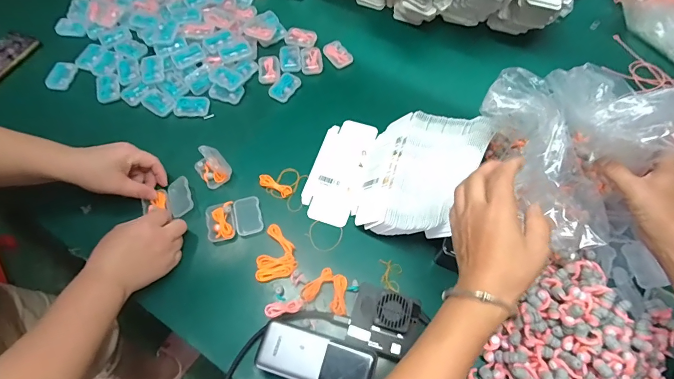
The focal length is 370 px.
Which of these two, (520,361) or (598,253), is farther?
(598,253)

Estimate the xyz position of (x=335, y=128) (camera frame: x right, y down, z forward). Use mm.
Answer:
(-2, -100, 610)

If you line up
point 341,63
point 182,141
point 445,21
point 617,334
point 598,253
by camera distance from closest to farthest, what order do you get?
point 617,334 < point 598,253 < point 182,141 < point 341,63 < point 445,21

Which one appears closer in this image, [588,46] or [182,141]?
[182,141]

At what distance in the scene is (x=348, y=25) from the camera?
72.2cm

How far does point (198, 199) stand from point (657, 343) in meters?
0.618

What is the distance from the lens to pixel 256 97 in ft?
2.115

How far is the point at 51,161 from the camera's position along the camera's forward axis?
0.485 metres

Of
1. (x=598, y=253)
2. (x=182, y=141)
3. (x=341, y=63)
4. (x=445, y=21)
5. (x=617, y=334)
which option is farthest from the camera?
(x=445, y=21)

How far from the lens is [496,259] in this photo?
0.312 metres

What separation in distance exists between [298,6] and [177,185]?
441mm

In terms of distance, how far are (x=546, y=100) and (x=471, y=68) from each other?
0.318m

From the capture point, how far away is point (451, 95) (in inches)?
25.68

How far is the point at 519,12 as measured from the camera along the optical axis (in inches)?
26.57

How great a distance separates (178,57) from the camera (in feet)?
2.150

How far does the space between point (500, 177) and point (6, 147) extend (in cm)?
58.0

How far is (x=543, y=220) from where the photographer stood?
13.03 inches

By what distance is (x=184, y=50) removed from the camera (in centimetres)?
66.3

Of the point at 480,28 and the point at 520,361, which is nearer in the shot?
the point at 520,361

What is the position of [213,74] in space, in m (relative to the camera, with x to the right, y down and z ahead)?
(-0.210, -0.195, 0.638)

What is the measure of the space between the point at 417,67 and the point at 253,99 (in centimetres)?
29.7

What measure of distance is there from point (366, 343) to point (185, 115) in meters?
0.459

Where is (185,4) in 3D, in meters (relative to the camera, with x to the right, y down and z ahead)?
(-0.294, -0.359, 0.726)
